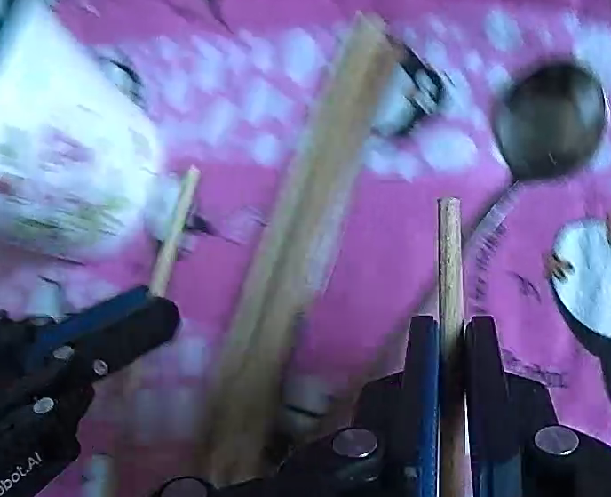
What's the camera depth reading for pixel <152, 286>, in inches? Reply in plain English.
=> The range from the camera to pixel <152, 286> is 10 inches.
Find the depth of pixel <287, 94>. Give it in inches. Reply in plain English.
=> Pixel <287, 94> has a depth from the camera of 9 inches.
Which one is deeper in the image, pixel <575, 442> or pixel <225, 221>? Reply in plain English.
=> Comparing pixel <225, 221> with pixel <575, 442>, the object at greater depth is pixel <225, 221>.
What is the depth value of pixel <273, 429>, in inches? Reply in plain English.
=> Measured from the camera, pixel <273, 429> is 7 inches away.
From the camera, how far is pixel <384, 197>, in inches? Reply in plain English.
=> The range from the camera to pixel <384, 197> is 8 inches.
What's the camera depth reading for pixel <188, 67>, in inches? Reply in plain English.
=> The photo places pixel <188, 67> at a depth of 11 inches.
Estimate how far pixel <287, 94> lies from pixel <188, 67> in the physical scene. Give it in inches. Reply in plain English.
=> In the real scene, pixel <188, 67> and pixel <287, 94> are separated by 3 inches, point to point.
